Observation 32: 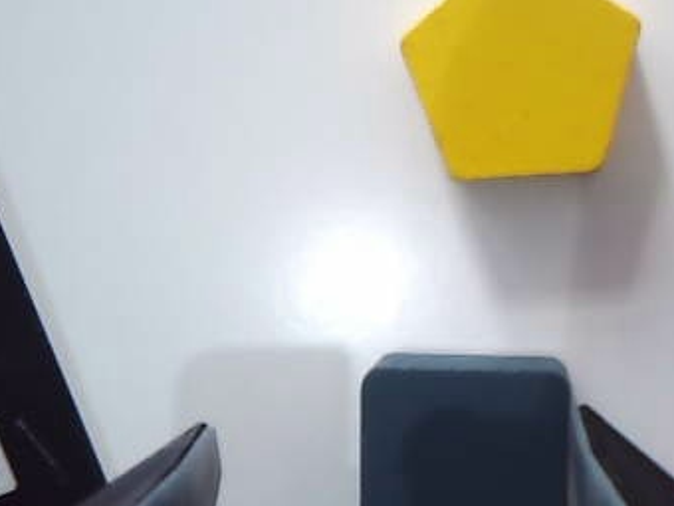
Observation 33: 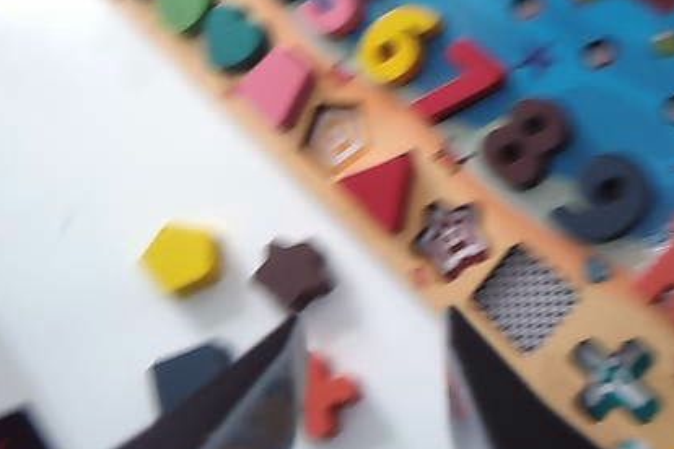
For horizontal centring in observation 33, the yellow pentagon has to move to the right.
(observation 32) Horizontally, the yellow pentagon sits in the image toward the right.
